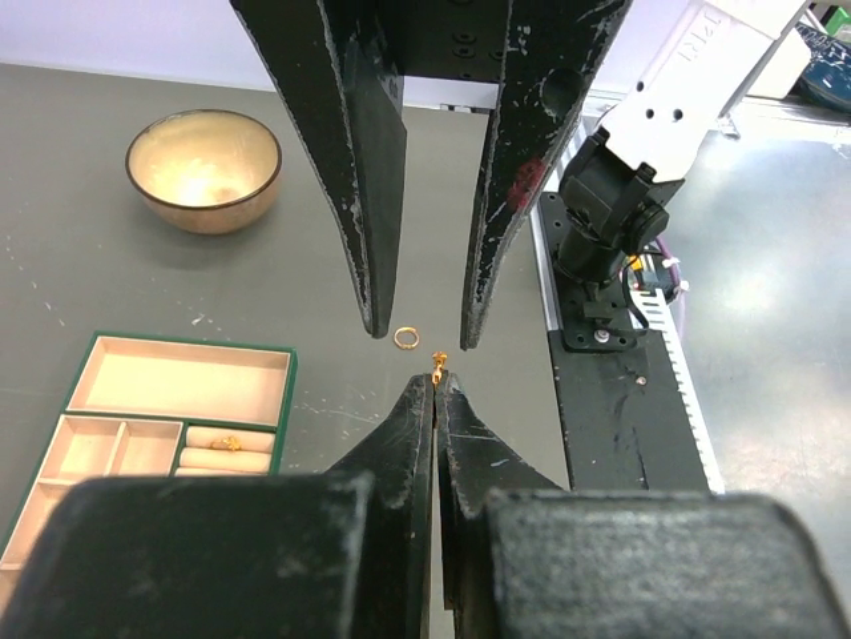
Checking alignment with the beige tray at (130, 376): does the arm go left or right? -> Left for the beige tray at (130, 376).
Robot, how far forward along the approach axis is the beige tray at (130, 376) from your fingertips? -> Looks like 14.3 cm.
